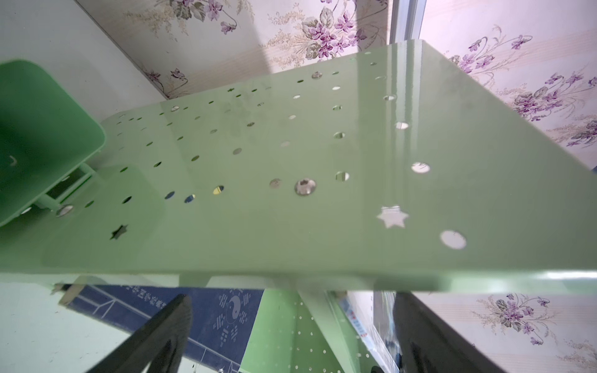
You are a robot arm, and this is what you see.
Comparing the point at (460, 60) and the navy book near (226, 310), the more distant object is the point at (460, 60).
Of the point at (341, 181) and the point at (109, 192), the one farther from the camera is the point at (109, 192).
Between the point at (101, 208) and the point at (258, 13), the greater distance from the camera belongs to the point at (258, 13).
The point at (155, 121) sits 20.6 centimetres from the camera.
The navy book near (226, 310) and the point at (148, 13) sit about 37.3 centimetres from each other.
